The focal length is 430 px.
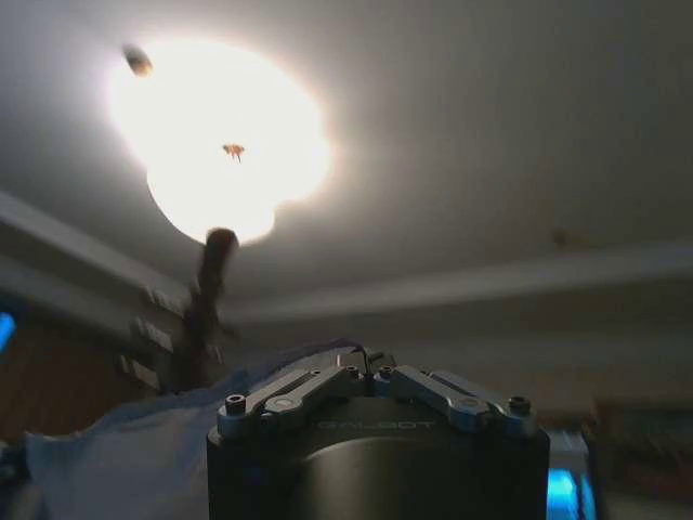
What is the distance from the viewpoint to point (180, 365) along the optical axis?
0.978m
